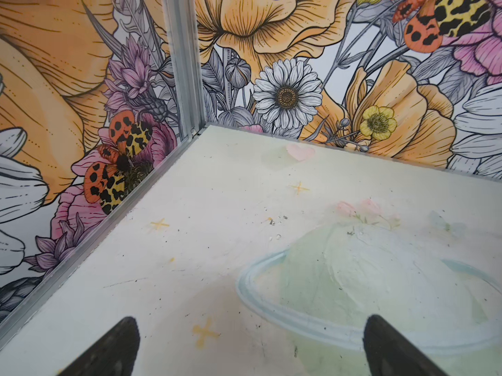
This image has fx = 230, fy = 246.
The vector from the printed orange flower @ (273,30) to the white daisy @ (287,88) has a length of 8.7 cm.
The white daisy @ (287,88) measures 12.6 cm across.
